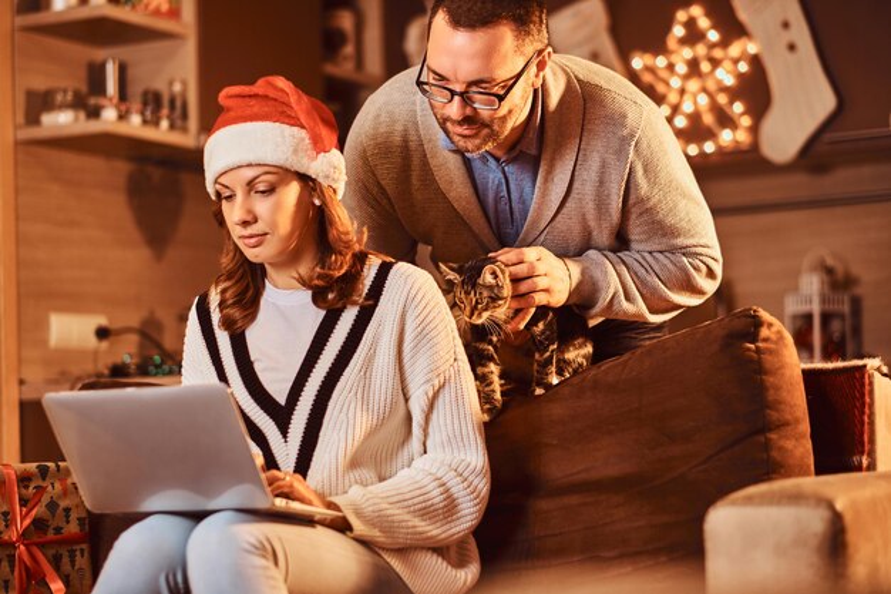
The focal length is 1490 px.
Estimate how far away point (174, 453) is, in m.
1.712
